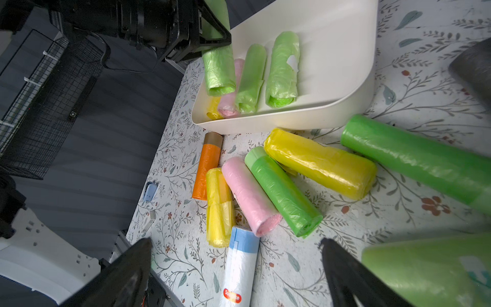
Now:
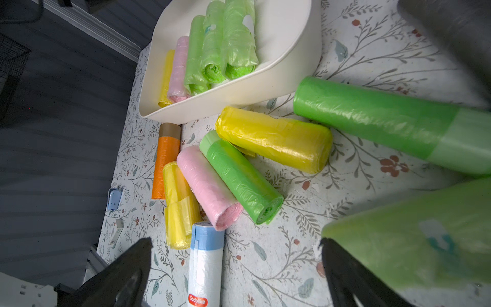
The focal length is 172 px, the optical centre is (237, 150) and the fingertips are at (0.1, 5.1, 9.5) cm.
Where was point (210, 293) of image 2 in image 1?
[244, 291]
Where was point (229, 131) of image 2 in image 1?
[277, 150]
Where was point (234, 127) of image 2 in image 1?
[283, 147]
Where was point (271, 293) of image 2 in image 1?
[302, 303]
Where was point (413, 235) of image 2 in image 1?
[454, 267]
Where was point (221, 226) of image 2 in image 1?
[259, 233]
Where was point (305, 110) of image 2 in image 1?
[353, 143]
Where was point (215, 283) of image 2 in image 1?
[248, 283]
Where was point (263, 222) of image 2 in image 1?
[300, 236]
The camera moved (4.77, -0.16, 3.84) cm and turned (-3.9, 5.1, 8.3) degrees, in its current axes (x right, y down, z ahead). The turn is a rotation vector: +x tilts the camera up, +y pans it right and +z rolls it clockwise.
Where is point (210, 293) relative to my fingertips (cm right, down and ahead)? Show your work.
Match in image 1: (244, 291)
Lens distortion: small
With the camera's turn undone = (244, 291) rotated by (3.9, -5.1, -8.3) degrees = (247, 271)
Disparity in x = 247 - 210 = 37 px
Pixels from centre = 247 - 237 = 10 px
Depth = (focal length * move right - pixels from centre * move ahead) / disparity = (172 * 4.77 - 10 * 3.84) / 37 = (820.44 - 38.4) / 37 = 782.04 / 37 = 21.1 cm
Right of the camera ~ -3.3 cm
Down from the camera ~ 16.3 cm
From the fingertips = (right, down, depth) - fingertips = (-3.3, 16.3, 21.1) - (0.1, 5.1, 9.5) = (-3.4, 11.2, 11.6) cm
Would the fingertips close on that exact spot? no
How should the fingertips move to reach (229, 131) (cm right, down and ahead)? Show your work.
Match in image 1: (277, 150)
Lens distortion: small
With the camera's turn undone = (277, 150) rotated by (3.9, -5.1, -8.3) degrees = (260, 134)
Disparity in x = 260 - 229 = 31 px
Pixels from centre = 260 - 237 = 23 px
Depth = (focal length * move right - pixels from centre * move ahead) / disparity = (172 * 4.77 - 23 * 3.84) / 31 = (820.44 - 88.32) / 31 = 732.12 / 31 = 23.6 cm
Right of the camera ~ -1.2 cm
Down from the camera ~ -2.4 cm
From the fingertips = (right, down, depth) - fingertips = (-1.2, -2.4, 23.6) - (0.1, 5.1, 9.5) = (-1.3, -7.5, 14.1) cm
Would the fingertips close on that exact spot? no
